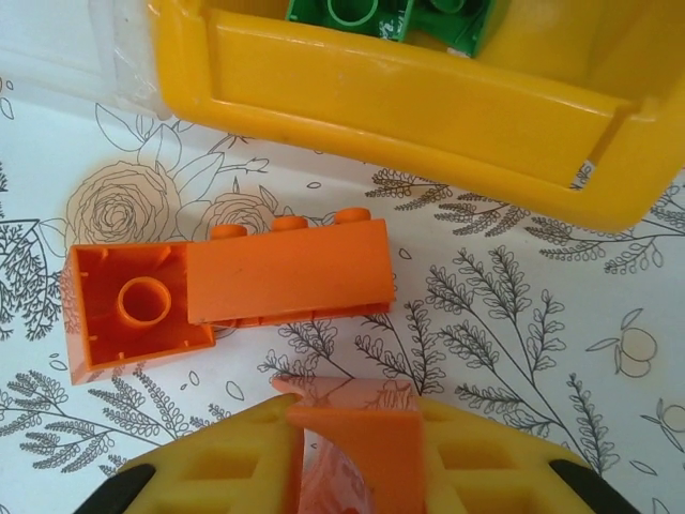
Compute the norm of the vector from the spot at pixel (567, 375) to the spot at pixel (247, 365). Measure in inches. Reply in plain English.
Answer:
They're about 3.6in apart.
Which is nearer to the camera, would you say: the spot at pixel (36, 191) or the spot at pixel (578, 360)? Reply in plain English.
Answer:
Pretty sure it's the spot at pixel (578, 360).
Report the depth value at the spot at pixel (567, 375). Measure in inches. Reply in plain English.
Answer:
Looks like 4.5in.
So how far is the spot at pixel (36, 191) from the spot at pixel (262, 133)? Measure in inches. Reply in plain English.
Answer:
I get 3.7in.
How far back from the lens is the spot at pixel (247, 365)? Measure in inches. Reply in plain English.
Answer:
4.9in.
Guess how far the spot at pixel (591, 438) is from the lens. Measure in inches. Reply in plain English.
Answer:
About 4.4in.
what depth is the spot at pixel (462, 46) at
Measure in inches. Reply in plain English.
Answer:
Close to 5.2in.
